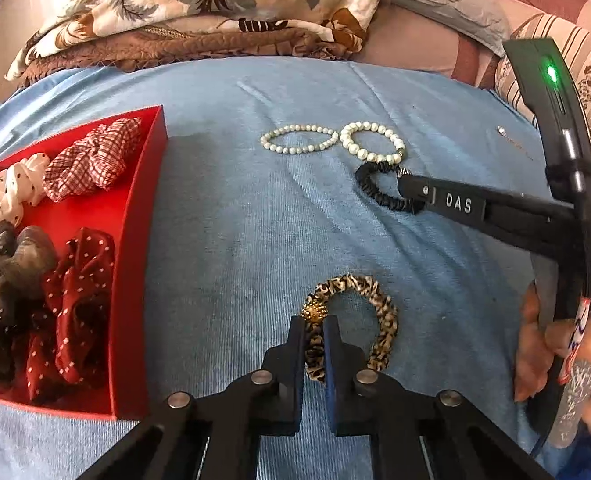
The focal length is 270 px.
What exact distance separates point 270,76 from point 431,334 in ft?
1.191

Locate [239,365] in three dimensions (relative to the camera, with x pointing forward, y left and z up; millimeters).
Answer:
(118, 28, -60)

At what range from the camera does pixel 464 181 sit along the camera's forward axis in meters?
0.234

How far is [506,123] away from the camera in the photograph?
14.98 inches

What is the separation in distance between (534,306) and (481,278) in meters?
0.067

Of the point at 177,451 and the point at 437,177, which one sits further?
the point at 437,177

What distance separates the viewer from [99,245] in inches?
4.12

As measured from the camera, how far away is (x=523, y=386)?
97 millimetres

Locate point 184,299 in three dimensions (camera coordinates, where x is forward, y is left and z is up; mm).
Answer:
(137, 62, -32)

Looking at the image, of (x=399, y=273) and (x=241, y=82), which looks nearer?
(x=399, y=273)

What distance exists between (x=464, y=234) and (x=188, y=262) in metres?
0.206

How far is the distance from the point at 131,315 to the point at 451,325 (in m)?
0.179

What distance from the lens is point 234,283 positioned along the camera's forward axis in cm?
14.6

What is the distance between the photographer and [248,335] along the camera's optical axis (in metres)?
0.128

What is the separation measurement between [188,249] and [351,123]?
0.204 m

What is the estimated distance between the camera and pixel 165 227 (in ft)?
0.542

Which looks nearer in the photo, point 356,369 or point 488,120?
point 356,369

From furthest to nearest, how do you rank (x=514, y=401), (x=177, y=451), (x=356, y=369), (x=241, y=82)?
(x=241, y=82), (x=514, y=401), (x=356, y=369), (x=177, y=451)

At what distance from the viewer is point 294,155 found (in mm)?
222

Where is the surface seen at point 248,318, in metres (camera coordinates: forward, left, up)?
(0.134, 0.025, -0.040)

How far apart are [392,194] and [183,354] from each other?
187 mm

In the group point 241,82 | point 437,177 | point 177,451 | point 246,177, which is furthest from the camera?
point 241,82

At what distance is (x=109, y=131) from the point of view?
0.162 metres
